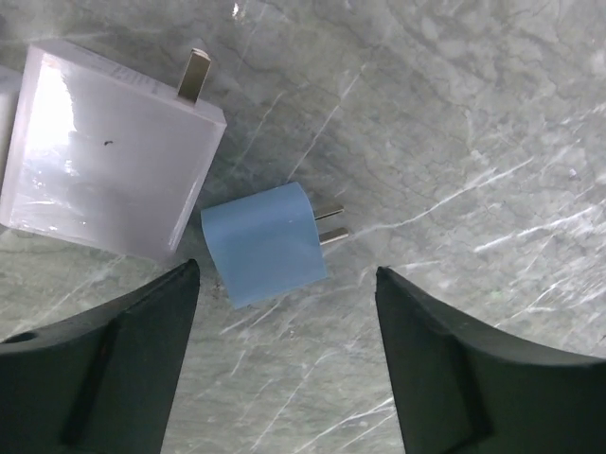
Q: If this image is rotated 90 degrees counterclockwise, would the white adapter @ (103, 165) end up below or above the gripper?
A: below
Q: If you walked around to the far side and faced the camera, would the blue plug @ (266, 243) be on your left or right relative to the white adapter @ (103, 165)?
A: left
